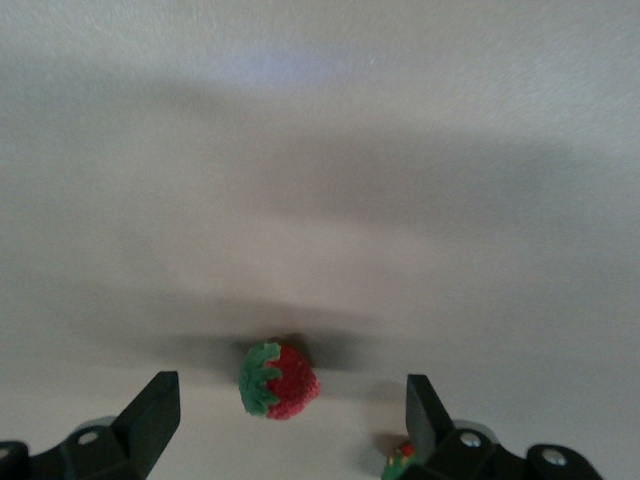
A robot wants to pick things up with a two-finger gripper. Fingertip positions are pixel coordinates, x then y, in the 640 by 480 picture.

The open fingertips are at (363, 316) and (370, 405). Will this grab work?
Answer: No

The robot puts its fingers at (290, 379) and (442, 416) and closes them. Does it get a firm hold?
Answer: No

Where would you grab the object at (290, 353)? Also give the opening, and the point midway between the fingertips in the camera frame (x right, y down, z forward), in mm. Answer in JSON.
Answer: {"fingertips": [[200, 346], [361, 392]], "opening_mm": 75, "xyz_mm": [-17, 57, 171]}

